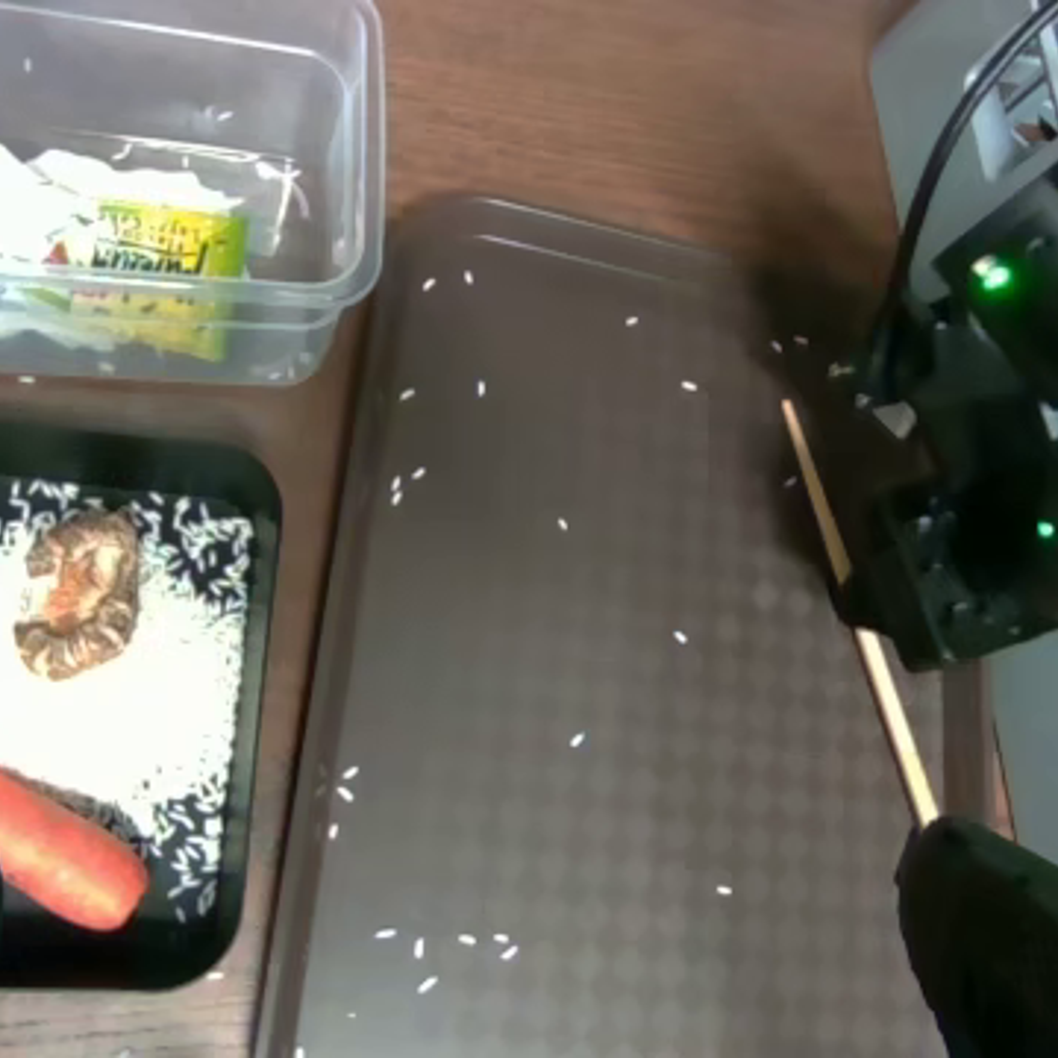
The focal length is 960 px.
Prompt: The small brown food chunk narrower than 60 millimeters? Write 1 for yes and 0 for no.
Response: 1

Prompt: Which way must the small brown food chunk move to be centred horizontally in the photo, right or left?
Response: right

